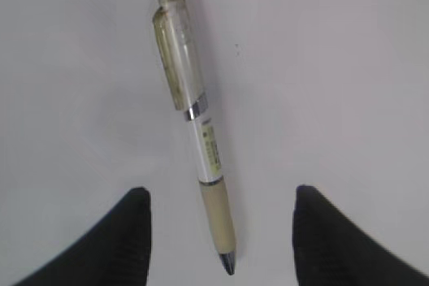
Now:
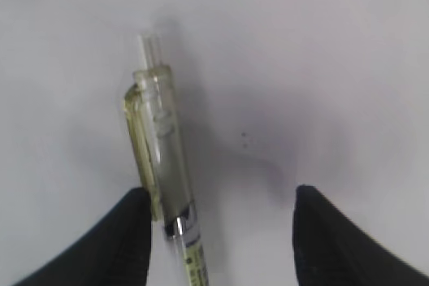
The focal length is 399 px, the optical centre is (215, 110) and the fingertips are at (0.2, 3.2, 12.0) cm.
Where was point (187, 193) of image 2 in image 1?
[200, 87]
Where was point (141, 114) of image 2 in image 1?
[166, 29]
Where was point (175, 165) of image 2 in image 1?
[191, 66]
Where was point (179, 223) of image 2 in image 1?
[195, 107]
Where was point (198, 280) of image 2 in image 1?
[211, 149]
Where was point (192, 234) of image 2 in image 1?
[206, 116]
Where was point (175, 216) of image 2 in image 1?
[192, 103]
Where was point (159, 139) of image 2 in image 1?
[179, 46]
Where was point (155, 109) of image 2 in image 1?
[176, 24]
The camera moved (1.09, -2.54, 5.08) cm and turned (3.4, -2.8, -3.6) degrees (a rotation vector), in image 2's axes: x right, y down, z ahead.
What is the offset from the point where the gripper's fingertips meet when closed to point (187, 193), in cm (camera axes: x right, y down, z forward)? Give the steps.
In image 1: (200, 87)
Lens distortion: small
Without the rotation = (200, 87) rotated by (-3.4, 2.8, 3.6) degrees = (220, 110)
Shift in y = 110 − 193 = -83 px
Pixels from centre = 110 − 110 = 0 px
Depth = (focal length × move down − pixels from centre × move ahead) / shift = (399 × (-2.54) − 0 × 5.08) / (-83) = (-1013.46 − 0) / (-83) = -1013.46 / (-83) = 12.2 cm
Right of the camera = (x − centre x) × depth / focal length = (187 − 215) × 12.2 / 399 = -0.9 cm
Down from the camera = (y − centre y) × depth / focal length = (193 − 110) × 12.2 / 399 = 2.5 cm
Offset = (right, down, depth) − fingertips = (-0.9, 2.5, 12.2) − (0.2, 3.2, 12.0) = (-1.1, -0.7, 0.2) cm
Between the fingers? yes
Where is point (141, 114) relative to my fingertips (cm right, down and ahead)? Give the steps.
In image 1: (166, 29)
Lens distortion: small
Without the rotation = (166, 29) rotated by (-3.4, 2.8, 3.6) degrees = (190, 51)
Shift in y = 51 − 114 = -63 px
Pixels from centre = 51 − 110 = -59 px
Depth = (focal length × move down − pixels from centre × move ahead) / shift = (399 × (-2.54) − (-59) × 5.08) / (-63) = (-1013.46 − (-299.72)) / (-63) = -713.74 / (-63) = 11.3 cm
Right of the camera = (x − centre x) × depth / focal length = (141 − 215) × 11.3 / 399 = -2.1 cm
Down from the camera = (y − centre y) × depth / focal length = (114 − 110) × 11.3 / 399 = 0.1 cm
Offset = (right, down, depth) − fingertips = (-2.1, 0.1, 11.3) − (0.2, 3.2, 12.0) = (-2.3, -3.1, -0.7) cm
Between the fingers? no
